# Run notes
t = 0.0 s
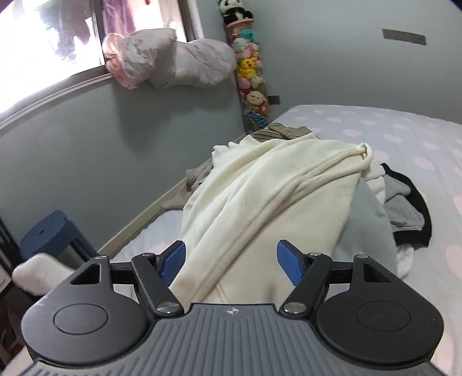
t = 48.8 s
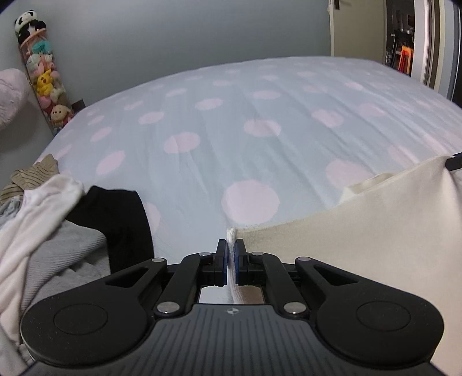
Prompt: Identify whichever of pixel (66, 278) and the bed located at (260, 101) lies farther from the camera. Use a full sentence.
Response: Out of pixel (66, 278) and the bed located at (260, 101), the one further from the camera is the bed located at (260, 101).

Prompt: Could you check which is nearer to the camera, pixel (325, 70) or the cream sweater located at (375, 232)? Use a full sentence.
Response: Of the cream sweater located at (375, 232) and pixel (325, 70), the one nearer the lens is the cream sweater located at (375, 232).

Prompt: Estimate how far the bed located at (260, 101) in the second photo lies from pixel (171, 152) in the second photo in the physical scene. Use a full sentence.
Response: Pixel (171, 152) in the second photo and the bed located at (260, 101) in the second photo are 25.7 centimetres apart.

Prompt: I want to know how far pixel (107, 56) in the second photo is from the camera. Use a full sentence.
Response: The camera depth at pixel (107, 56) in the second photo is 124.2 centimetres.

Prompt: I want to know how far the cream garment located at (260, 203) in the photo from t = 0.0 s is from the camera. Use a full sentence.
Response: Along the camera's viewing axis, the cream garment located at (260, 203) in the photo from t = 0.0 s is 19.9 centimetres out.

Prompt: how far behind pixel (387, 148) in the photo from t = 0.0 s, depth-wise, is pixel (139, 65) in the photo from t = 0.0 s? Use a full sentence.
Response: The depth gap between pixel (387, 148) in the photo from t = 0.0 s and the farther pixel (139, 65) in the photo from t = 0.0 s is 30.6 centimetres.

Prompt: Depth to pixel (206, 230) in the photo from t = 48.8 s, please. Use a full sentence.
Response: The range from the camera to pixel (206, 230) in the photo from t = 48.8 s is 24.3 centimetres.

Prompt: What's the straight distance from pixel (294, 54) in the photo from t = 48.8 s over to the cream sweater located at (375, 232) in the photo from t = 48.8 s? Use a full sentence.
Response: Measured point to point, pixel (294, 54) in the photo from t = 48.8 s and the cream sweater located at (375, 232) in the photo from t = 48.8 s are 180.7 centimetres apart.

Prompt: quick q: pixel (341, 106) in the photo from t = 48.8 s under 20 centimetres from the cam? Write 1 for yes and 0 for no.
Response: 0

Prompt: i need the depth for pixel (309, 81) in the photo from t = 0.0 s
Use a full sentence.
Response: From where the picture was taken, pixel (309, 81) in the photo from t = 0.0 s is about 168.4 centimetres away.

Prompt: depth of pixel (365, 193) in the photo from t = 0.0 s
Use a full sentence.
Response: Pixel (365, 193) in the photo from t = 0.0 s appears at a camera distance of 22.5 centimetres.

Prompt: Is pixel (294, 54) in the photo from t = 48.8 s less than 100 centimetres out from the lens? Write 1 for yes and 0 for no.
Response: 0

